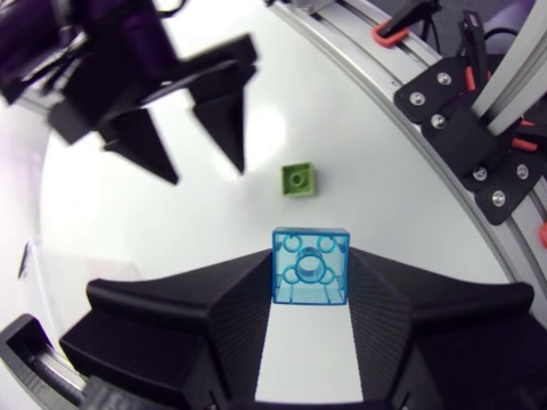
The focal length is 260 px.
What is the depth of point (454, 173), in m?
0.206
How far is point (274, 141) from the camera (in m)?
0.296
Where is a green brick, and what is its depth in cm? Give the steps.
Pixel: (299, 175)
Edge pixels: (281, 181), (313, 179)
Size in pixels = sqrt((313 - 281)**2 + (181 - 179)**2) = 32 px
Actual size ~ 3.3 cm
Depth = focal length * actual size / size in pixels = 260 * 3.3 / 32 = 26.8 cm
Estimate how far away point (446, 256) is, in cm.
23.2
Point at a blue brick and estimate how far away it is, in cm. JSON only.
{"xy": [309, 248], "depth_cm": 10.4}
